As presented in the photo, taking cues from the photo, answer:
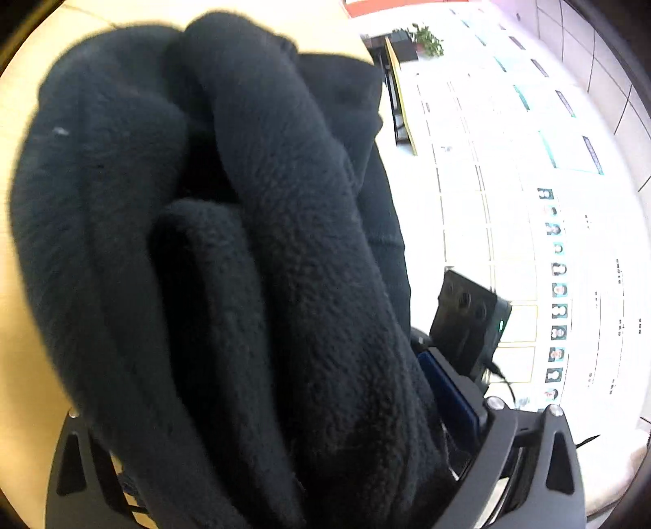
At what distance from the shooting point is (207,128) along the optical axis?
0.205ft

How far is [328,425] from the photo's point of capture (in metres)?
0.051

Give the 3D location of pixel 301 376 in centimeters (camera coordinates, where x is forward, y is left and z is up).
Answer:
(5.1, 0.3, -2.1)

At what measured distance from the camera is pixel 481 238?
1.397 m

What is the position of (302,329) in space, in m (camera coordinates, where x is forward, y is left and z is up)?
(0.051, 0.003, -0.011)

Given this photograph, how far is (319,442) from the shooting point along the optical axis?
51mm

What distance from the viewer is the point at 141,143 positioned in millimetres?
46

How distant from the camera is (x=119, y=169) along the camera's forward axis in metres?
0.042

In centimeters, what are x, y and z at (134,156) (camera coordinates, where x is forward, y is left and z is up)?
(4.5, 4.6, 3.1)

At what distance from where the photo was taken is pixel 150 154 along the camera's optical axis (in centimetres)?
4.9

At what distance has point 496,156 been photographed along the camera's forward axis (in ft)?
4.339

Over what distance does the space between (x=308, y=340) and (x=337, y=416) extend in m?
0.020

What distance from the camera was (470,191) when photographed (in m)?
1.435
